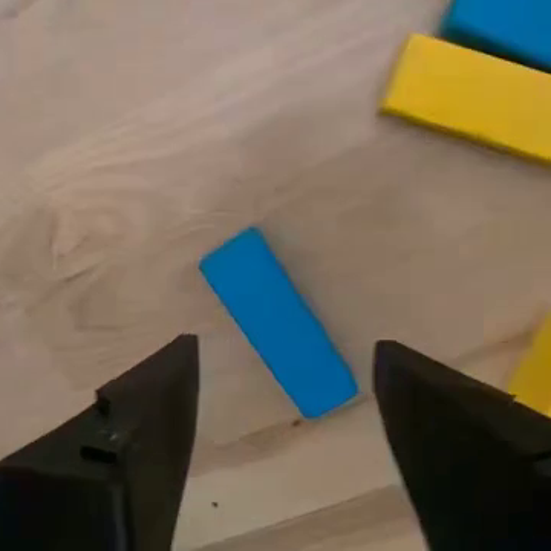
Q1. With 4 in more along my pointing direction, would I still be short of the blue block at pixel 276,320?
(1) Yes
(2) No
A1. (2) No

